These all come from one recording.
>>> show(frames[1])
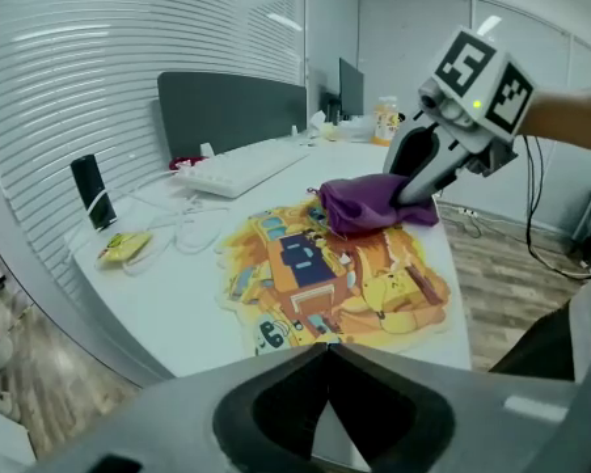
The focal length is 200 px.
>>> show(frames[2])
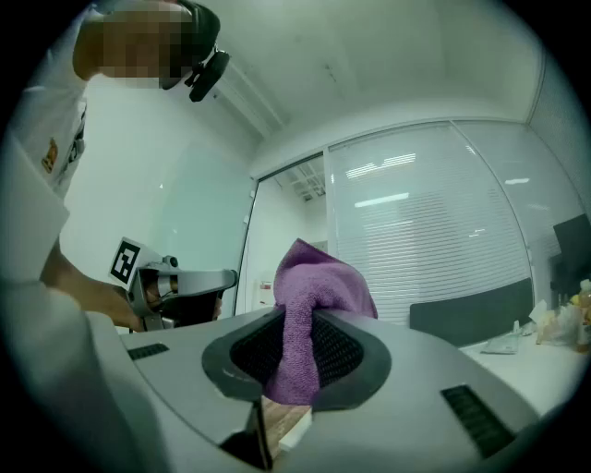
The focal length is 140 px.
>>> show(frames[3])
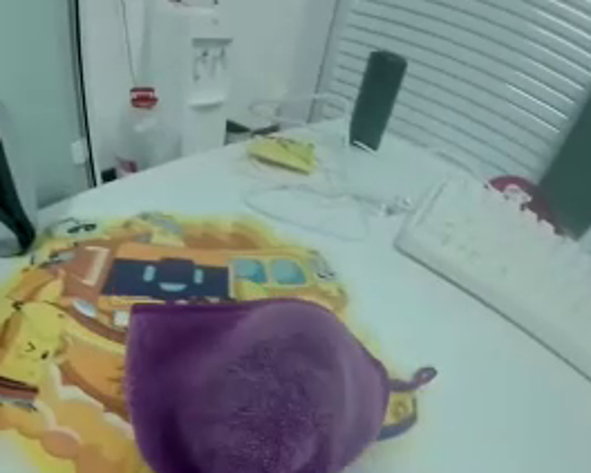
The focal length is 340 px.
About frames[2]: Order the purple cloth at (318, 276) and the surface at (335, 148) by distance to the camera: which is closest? purple cloth at (318, 276)
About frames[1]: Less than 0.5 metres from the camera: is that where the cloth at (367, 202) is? Yes.
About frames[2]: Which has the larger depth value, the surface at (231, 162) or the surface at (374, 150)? surface at (231, 162)
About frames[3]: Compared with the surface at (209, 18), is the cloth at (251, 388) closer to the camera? Yes.
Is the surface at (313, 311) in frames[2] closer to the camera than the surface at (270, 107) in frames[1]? Yes.
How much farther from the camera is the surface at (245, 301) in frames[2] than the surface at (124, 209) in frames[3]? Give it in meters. 1.314
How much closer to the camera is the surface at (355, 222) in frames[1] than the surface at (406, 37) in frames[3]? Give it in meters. 0.317
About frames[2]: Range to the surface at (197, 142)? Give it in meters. 1.068
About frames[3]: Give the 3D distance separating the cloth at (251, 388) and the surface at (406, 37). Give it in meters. 0.573
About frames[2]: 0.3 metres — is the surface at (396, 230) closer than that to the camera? No.
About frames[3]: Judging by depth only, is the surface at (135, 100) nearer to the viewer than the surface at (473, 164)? No.
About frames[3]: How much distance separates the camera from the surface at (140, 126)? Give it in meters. 1.377
